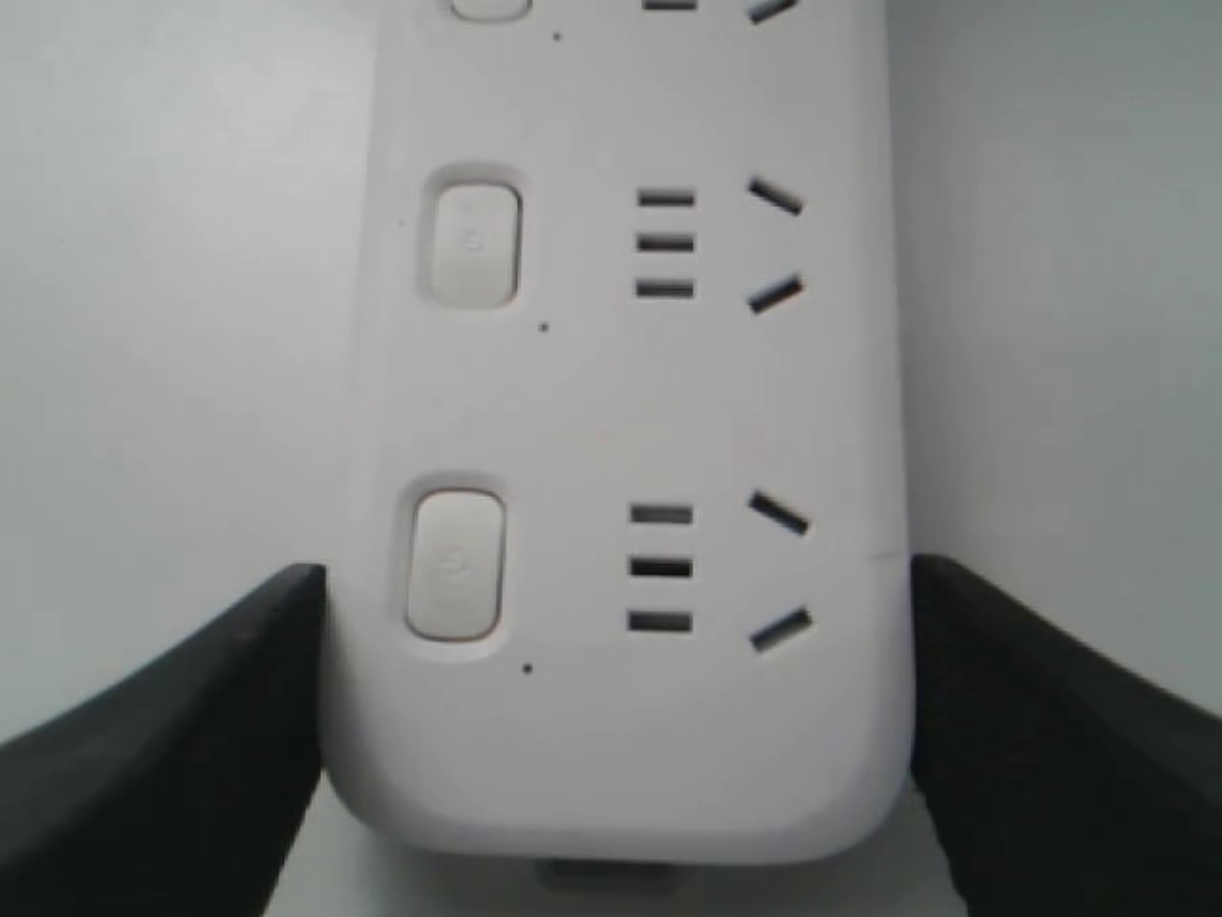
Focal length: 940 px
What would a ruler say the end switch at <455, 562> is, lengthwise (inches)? 0.6 in end to end.
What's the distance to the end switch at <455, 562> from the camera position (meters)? It's 0.102 m away.
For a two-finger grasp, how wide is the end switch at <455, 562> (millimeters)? 10 mm wide.
